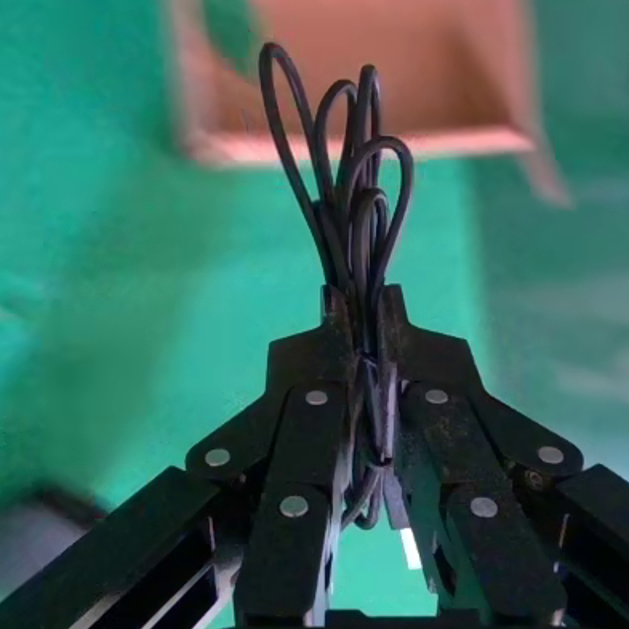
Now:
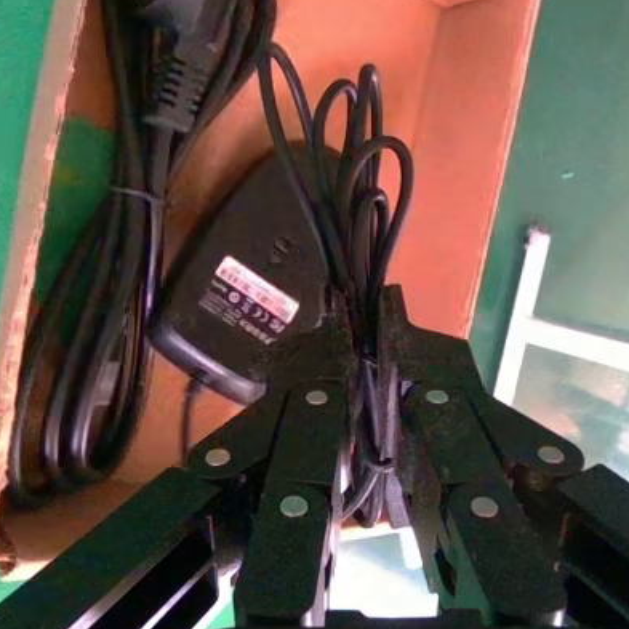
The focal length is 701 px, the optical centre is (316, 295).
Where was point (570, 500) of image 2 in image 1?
on the gripper
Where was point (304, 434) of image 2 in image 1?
on the gripper
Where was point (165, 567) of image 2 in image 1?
on the gripper
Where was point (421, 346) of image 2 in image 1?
on the gripper
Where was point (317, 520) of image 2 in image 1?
on the gripper
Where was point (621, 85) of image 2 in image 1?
out of view
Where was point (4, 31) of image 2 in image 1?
out of view
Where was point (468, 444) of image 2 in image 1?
on the gripper
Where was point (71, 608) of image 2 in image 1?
on the gripper
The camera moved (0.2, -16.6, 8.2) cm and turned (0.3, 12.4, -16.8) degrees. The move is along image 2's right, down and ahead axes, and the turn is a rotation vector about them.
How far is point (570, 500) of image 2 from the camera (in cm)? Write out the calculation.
Same point in image 1: it moves with the camera, so can't triangulate
Depth ≈ 9.3 cm
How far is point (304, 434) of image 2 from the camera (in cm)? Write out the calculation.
Same point in image 1: it moves with the camera, so can't triangulate
Depth ≈ 10.4 cm
